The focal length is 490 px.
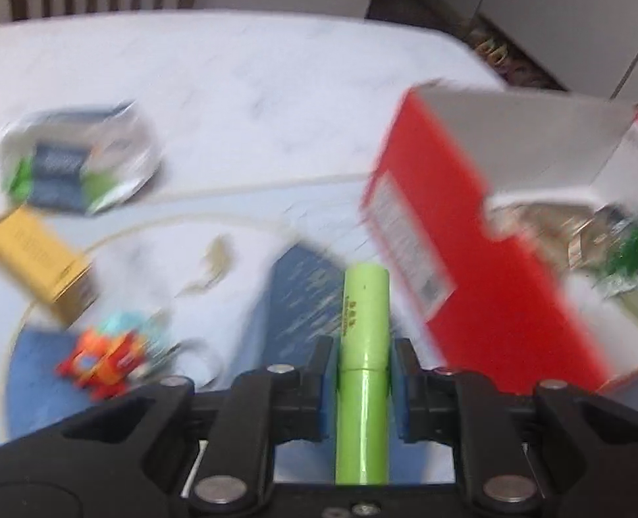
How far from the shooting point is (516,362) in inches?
9.11

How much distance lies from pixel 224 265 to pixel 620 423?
10.35 inches

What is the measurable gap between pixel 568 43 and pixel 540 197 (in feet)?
6.54

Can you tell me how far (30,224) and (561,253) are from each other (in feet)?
1.20

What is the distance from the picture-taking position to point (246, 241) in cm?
32.5

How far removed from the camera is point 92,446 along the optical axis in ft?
0.22

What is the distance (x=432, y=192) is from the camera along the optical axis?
0.917ft

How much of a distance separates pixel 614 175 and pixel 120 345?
46.4cm

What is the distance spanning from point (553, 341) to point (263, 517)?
187 mm

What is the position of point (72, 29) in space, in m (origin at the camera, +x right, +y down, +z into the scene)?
(-0.275, -0.243, 0.445)

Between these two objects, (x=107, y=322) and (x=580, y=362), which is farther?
(x=107, y=322)

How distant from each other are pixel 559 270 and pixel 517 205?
73mm

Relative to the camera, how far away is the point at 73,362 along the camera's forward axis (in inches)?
8.94

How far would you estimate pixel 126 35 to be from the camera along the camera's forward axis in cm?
45.4

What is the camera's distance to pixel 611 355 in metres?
0.33

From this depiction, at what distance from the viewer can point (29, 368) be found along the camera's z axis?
9.27 inches

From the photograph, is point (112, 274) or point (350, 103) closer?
point (112, 274)

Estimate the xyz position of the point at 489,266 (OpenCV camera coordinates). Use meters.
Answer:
(0.087, 0.004, 0.242)

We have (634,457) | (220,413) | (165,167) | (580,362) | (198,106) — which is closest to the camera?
(634,457)

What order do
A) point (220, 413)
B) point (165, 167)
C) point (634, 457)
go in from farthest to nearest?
point (165, 167) → point (220, 413) → point (634, 457)

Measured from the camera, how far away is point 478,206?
24.3cm

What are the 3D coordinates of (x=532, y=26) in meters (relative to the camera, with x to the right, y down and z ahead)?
(1.040, -1.154, 2.075)

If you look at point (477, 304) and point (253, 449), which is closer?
point (253, 449)
